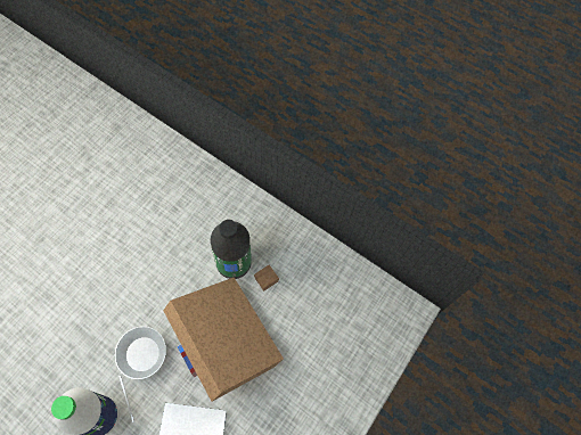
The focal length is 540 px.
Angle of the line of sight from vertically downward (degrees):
23
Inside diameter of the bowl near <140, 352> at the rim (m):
0.087
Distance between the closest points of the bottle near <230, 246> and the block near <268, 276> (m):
0.017
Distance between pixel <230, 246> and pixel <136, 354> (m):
0.271
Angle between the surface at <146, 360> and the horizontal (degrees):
0
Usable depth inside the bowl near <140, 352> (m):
0.021
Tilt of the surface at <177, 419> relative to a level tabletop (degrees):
0
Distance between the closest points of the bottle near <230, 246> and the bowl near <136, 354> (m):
0.155
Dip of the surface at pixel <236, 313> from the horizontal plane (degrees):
32
